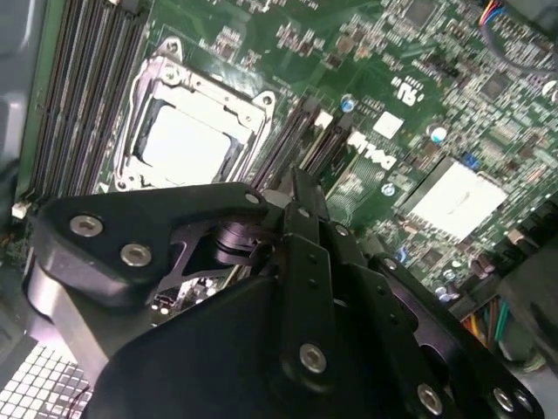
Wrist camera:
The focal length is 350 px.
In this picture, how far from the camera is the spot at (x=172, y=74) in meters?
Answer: About 0.181m
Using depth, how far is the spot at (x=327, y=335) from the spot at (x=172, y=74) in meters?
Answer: About 0.160m
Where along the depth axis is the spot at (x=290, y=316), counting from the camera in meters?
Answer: About 0.072m
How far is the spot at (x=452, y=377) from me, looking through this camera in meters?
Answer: About 0.094m
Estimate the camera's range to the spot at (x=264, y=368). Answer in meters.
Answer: About 0.065m
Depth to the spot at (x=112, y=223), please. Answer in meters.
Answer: About 0.077m
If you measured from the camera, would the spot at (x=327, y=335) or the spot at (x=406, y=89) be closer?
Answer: The spot at (x=327, y=335)
